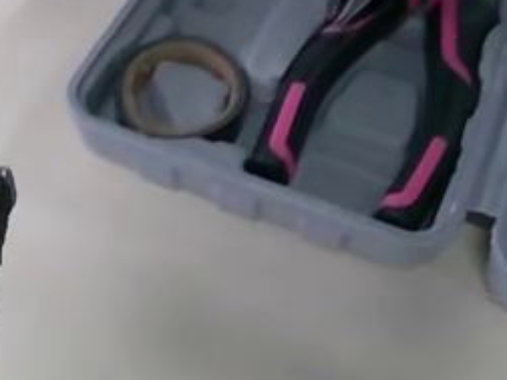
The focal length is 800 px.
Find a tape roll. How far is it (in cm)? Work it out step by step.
Location: (196, 53)
Edge pixels: (120, 85), (248, 90)
Size in the image = sqrt((248 - 120)**2 + (90 - 85)**2) = 128 px
Actual size ~ 4.0 cm
Distance = focal length * actual size / size in the image = 800 * 4.0 / 128 = 25.0 cm
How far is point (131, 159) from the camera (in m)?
0.232
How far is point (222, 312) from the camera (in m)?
0.211
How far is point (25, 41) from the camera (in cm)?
27.3
